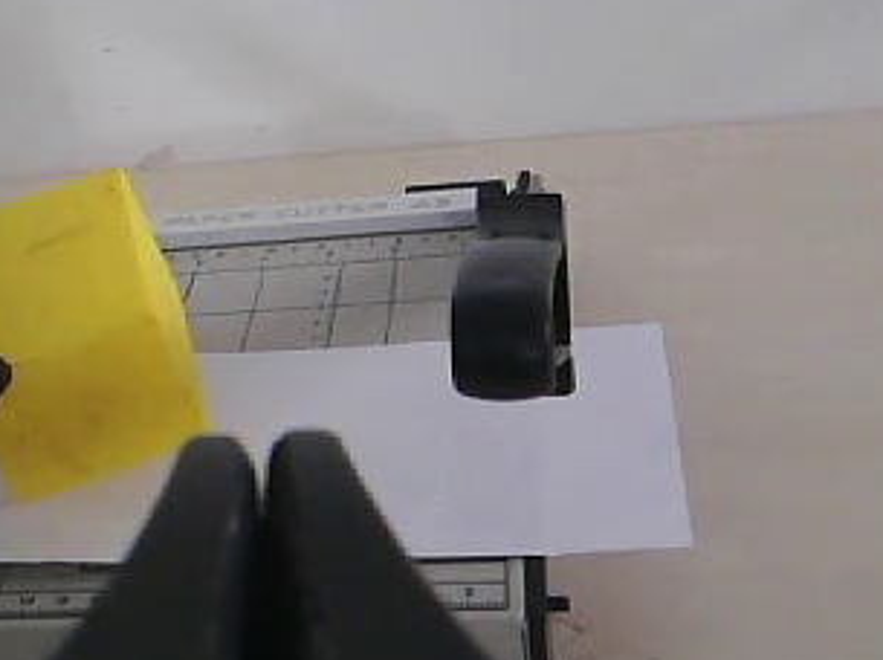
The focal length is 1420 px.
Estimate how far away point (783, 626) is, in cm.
38.8
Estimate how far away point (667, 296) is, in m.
0.541
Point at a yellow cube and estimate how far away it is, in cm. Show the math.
Position in the image: (56, 279)
Edge pixels: (24, 200), (113, 473)
Span in the image = √((113 − 24)² + (473 − 200)²) = 287 px
Actual span ≈ 8.2 cm
Depth = focal length × actual span / span in the image = 1420 × 8.2 / 287 = 40.6 cm
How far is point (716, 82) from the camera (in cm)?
65.8
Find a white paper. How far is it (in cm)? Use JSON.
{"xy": [551, 476], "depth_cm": 39.5}
